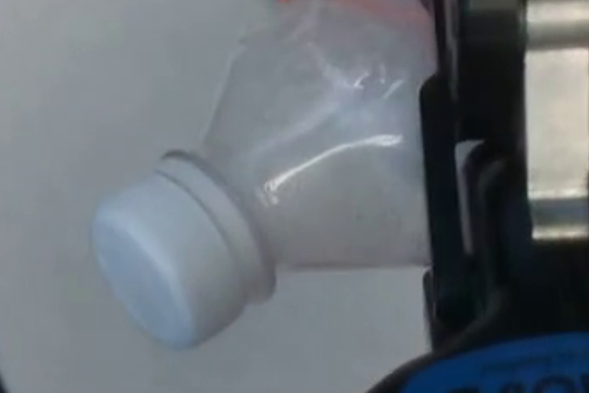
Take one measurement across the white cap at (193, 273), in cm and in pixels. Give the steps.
Physical span ≈ 3.8 cm
Endpoints: (132, 186), (227, 322)
Span in the image = √((227 - 132)² + (322 - 186)²) = 166 px
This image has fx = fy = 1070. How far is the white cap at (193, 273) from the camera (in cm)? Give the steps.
Distance from the camera = focal length · physical span / span in the image = 1070 · 3.8 / 166 = 24.5 cm
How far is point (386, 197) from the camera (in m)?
0.24
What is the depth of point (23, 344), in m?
0.61
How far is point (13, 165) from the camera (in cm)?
54.8
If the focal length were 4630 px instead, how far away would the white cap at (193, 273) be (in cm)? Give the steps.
Distance from the camera = focal length · physical span / span in the image = 4630 · 3.8 / 166 = 106.0 cm
